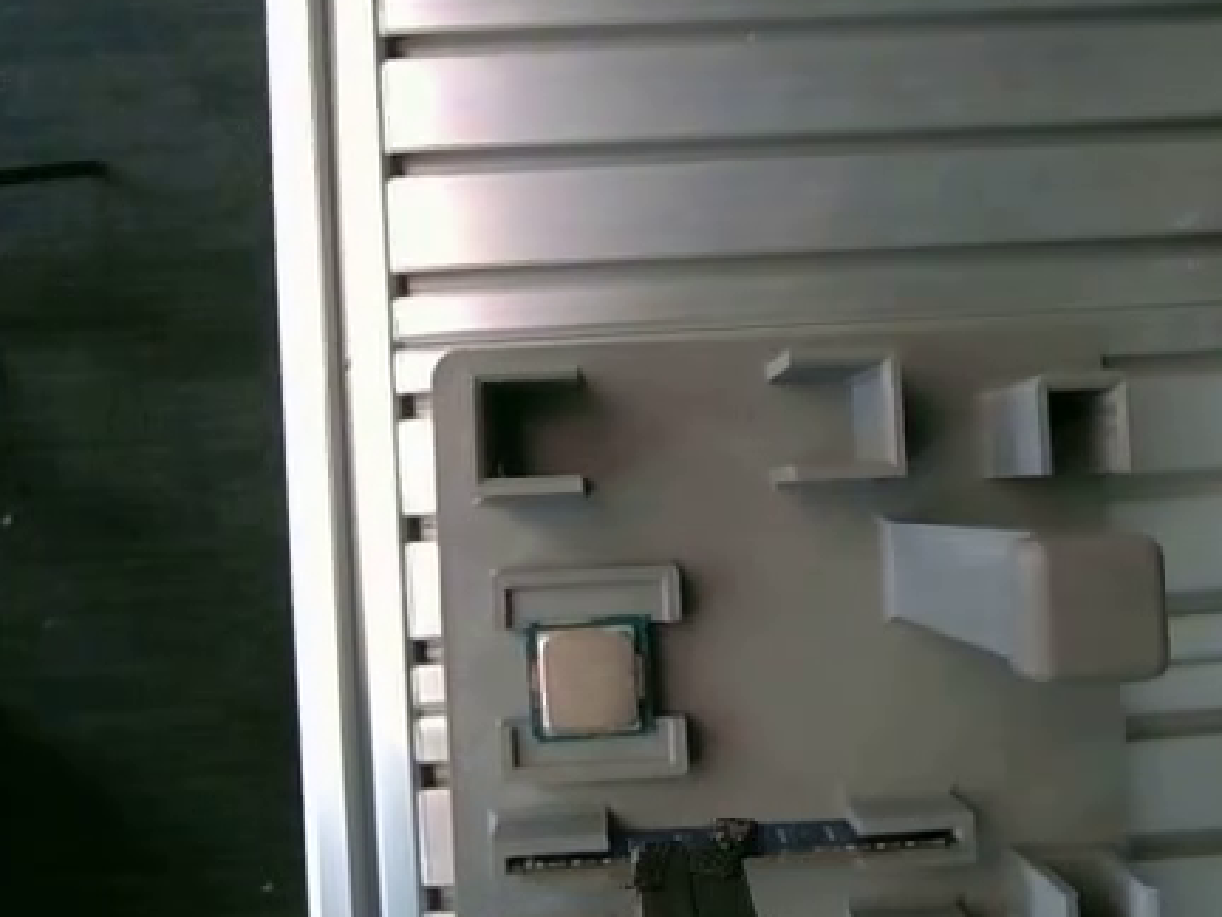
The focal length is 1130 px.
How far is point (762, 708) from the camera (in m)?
0.359
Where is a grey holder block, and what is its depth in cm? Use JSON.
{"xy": [1065, 604], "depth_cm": 22.2}
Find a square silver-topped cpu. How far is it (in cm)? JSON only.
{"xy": [586, 672], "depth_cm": 34.5}
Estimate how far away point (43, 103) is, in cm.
122.5
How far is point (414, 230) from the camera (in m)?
0.370
